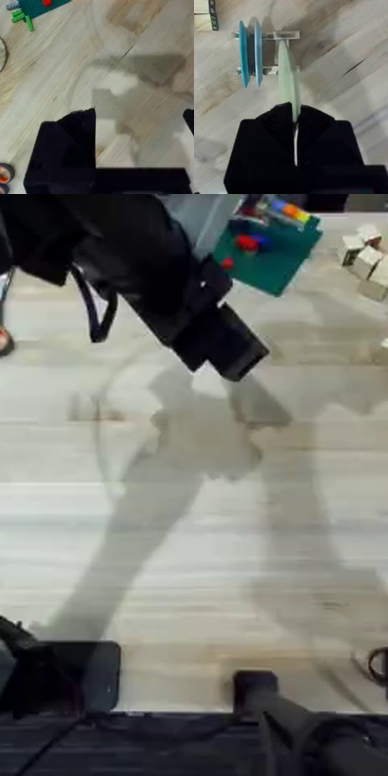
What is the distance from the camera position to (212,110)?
440 millimetres

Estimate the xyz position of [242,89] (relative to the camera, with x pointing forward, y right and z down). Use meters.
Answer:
(0.427, -0.104, -0.016)

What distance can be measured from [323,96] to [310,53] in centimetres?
9.8

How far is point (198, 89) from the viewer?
0.428 meters

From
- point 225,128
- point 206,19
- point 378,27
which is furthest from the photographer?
point 225,128

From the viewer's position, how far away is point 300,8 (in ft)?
1.264

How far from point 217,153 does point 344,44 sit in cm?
37.7

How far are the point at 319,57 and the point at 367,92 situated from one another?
0.428 feet

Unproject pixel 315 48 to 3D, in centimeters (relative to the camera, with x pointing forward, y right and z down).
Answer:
(40.4, 5.2, -10.1)

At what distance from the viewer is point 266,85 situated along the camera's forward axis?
1.392ft

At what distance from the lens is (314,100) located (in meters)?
0.431

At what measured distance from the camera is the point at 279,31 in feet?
1.290

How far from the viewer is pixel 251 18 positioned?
39.1 centimetres

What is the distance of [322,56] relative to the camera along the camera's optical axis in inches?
16.05

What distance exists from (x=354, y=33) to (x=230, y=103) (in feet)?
0.985

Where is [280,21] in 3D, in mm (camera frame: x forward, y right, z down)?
(392, -22, -151)

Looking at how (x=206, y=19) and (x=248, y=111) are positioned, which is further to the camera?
(x=248, y=111)

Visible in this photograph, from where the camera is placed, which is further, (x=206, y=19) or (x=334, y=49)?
(x=334, y=49)

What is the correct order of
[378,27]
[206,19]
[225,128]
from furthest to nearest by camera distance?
[225,128] > [378,27] > [206,19]

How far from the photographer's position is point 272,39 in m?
0.391

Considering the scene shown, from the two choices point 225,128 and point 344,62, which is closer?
point 344,62

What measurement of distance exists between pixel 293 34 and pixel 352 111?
8.29 inches

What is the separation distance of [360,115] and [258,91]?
0.230 meters
